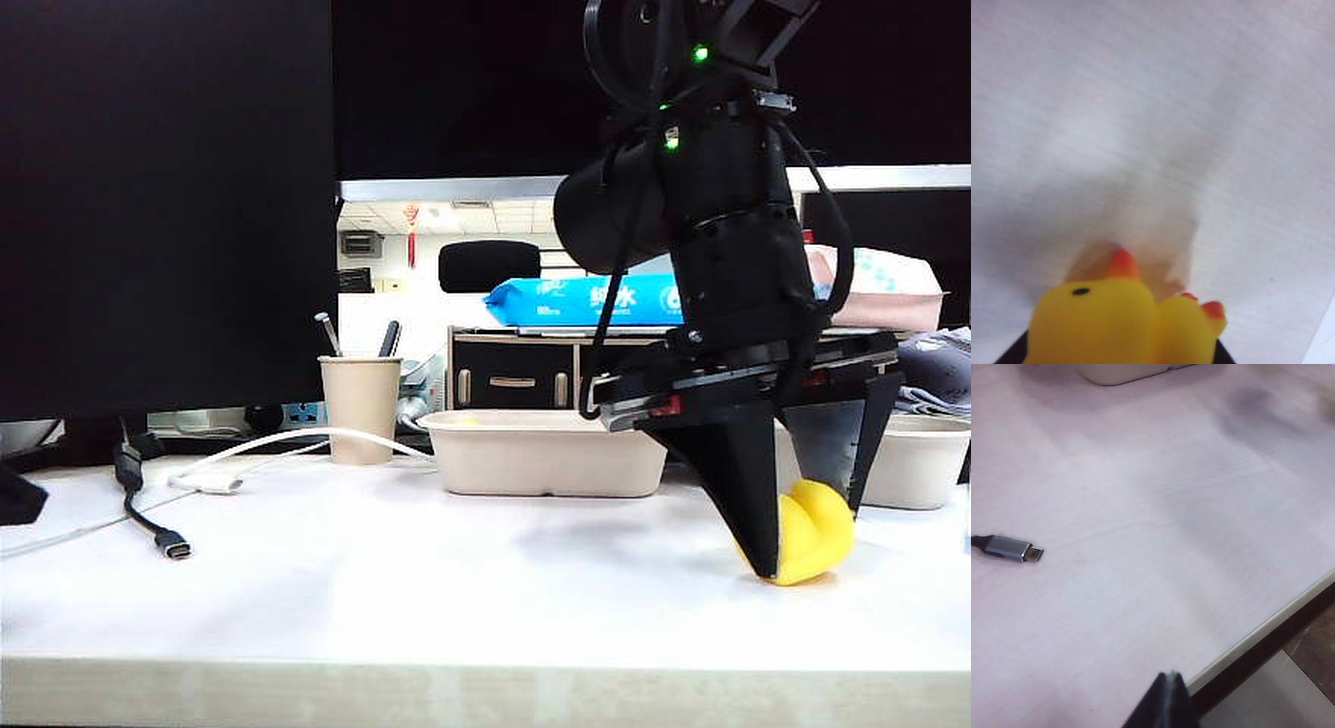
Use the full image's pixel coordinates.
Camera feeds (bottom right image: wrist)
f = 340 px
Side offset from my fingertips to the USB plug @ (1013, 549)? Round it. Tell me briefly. 9cm to the left.
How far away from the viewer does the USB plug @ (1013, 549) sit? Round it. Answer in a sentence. The camera is 18cm from the USB plug @ (1013, 549).
